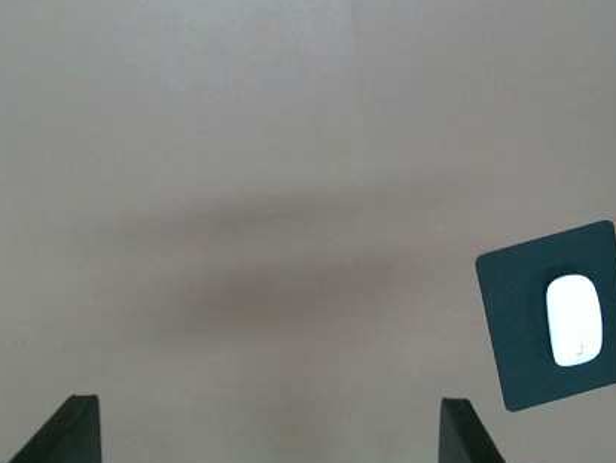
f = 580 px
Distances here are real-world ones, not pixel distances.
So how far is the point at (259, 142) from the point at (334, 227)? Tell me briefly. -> About 4.8 inches, straight-line.
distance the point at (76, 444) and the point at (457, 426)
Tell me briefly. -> 3.5 inches or so.
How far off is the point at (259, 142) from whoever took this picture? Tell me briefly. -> Somewhere near 23.5 inches.
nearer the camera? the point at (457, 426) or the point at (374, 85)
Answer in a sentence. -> The point at (457, 426) is nearer.
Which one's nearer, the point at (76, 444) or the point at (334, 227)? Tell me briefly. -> Should be the point at (76, 444).
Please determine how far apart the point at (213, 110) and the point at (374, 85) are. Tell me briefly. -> Looks like 6.6 inches.
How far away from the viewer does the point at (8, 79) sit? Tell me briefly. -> Depth: 22.3 inches.
